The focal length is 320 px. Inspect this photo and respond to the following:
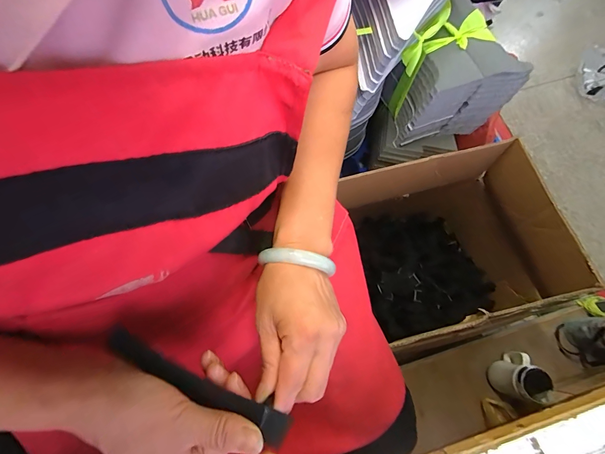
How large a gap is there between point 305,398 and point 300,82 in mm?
221

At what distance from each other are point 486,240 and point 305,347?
859 millimetres

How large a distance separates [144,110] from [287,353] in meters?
0.176

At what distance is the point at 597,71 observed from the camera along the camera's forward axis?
128.2 centimetres

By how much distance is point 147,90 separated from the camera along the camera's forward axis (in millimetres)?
157

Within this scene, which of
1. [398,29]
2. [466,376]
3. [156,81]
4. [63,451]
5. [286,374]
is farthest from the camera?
[466,376]

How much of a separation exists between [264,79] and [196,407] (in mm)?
222

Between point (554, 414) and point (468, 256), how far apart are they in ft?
2.527

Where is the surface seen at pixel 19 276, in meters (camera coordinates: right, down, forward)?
(-0.150, 0.026, 0.167)

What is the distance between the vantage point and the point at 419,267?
0.872 metres

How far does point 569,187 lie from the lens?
1.202 m

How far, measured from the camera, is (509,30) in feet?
4.764

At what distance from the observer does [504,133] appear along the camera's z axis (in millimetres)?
1265

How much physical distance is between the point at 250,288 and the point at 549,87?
1607 mm

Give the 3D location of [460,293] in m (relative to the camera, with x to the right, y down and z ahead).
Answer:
(0.426, 0.179, 0.849)

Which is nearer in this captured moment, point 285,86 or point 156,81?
point 156,81

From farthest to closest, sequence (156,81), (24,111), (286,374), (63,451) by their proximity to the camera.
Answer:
(63,451) > (286,374) > (156,81) > (24,111)

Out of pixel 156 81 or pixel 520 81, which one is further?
pixel 520 81

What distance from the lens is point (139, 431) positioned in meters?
0.194

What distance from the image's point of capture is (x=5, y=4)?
11.7 cm

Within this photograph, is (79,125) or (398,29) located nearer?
(79,125)

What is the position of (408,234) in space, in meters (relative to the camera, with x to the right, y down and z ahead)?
(0.319, 0.022, 0.952)

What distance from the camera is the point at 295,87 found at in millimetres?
200
